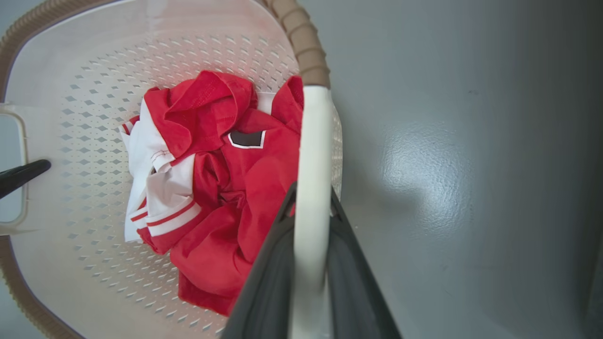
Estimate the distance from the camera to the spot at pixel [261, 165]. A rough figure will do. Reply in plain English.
In this image, the depth of the spot at pixel [261, 165] is roughly 16 cm.
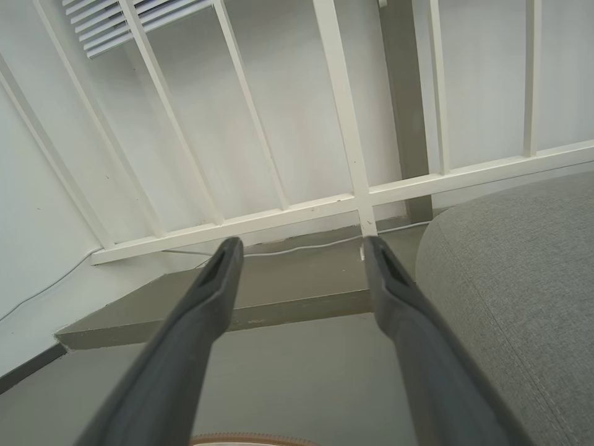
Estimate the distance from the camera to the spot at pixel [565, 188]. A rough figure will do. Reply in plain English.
In this image, the depth of the spot at pixel [565, 188] is roughly 37 cm.
